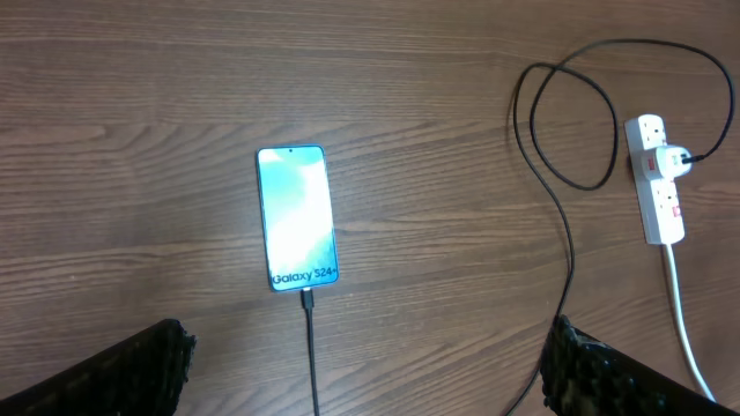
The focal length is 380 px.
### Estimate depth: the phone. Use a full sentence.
The depth at the phone is 41.6 cm.

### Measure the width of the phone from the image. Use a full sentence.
The width across the phone works out to 7.5 cm.

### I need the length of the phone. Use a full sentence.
At full length, the phone measures close to 15.4 cm.

